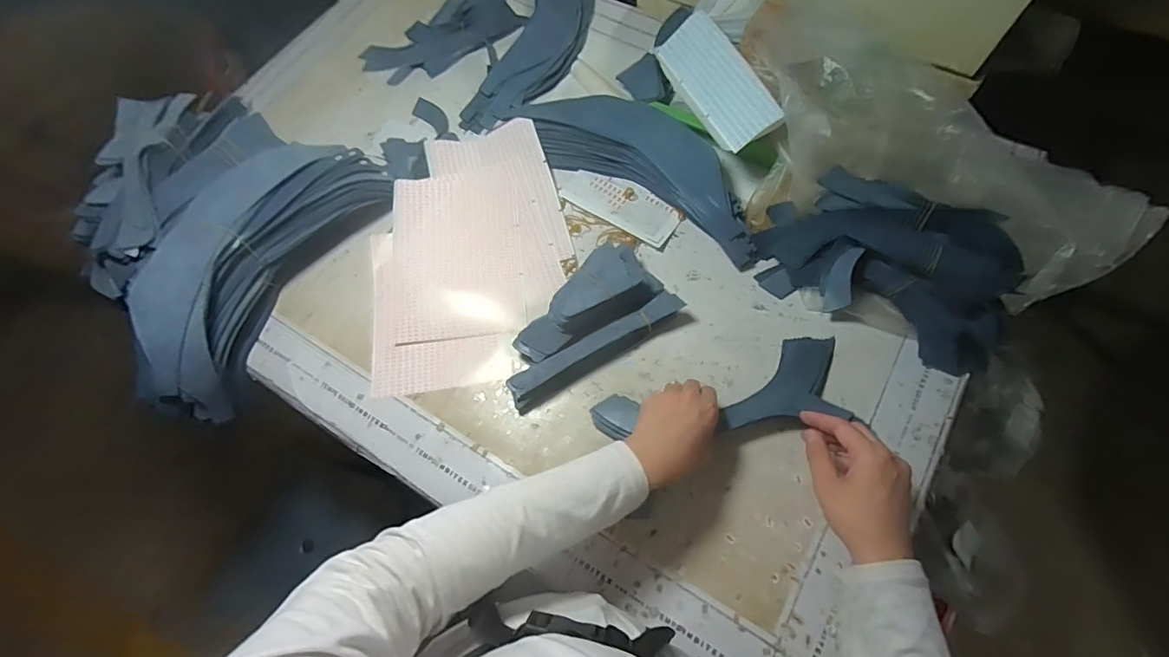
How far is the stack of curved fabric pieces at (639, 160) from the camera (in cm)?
62.3
